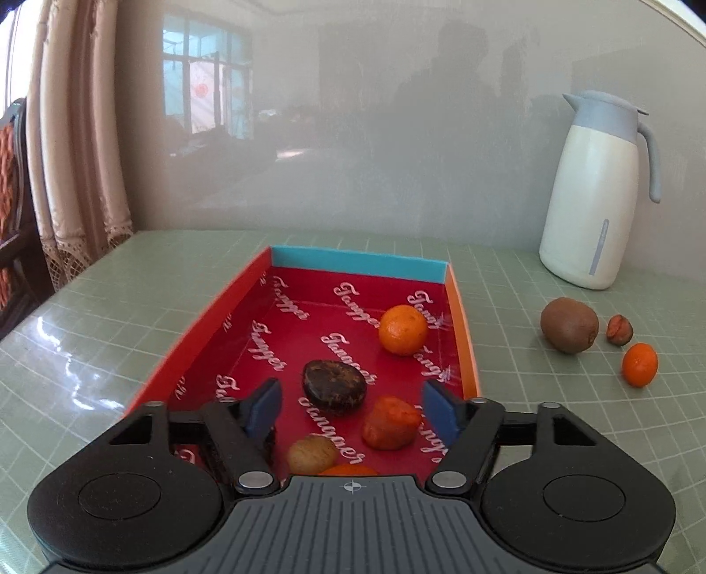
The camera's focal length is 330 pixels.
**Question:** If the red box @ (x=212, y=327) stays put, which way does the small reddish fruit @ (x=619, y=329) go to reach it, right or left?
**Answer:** left

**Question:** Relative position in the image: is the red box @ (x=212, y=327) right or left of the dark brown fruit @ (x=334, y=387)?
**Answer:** left

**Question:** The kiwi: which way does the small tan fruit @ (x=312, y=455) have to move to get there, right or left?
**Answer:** right

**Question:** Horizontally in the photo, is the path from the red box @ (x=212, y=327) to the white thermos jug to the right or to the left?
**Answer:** right

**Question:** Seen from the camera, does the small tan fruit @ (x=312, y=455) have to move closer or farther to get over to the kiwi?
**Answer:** farther

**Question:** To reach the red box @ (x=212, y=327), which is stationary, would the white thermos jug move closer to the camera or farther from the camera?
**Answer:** closer

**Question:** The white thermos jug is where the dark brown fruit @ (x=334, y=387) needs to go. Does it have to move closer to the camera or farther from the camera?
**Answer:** farther

